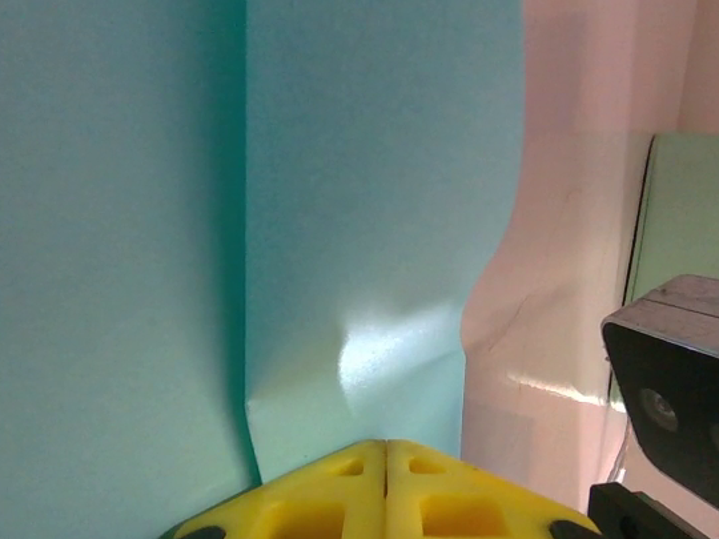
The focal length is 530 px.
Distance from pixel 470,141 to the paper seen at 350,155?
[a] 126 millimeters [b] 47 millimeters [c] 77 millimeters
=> b
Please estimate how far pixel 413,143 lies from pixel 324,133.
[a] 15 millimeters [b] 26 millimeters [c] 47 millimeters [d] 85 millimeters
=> b
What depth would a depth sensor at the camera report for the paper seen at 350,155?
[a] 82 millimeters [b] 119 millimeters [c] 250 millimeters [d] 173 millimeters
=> a
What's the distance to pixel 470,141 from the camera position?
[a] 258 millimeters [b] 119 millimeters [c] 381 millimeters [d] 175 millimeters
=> b
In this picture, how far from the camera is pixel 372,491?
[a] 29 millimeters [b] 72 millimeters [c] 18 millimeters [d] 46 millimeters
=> b
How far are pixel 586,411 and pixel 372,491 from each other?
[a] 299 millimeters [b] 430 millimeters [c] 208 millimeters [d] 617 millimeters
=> a
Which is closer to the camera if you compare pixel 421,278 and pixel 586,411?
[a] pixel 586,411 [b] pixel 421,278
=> b
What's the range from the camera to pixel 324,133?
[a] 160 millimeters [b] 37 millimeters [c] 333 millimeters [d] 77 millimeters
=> d
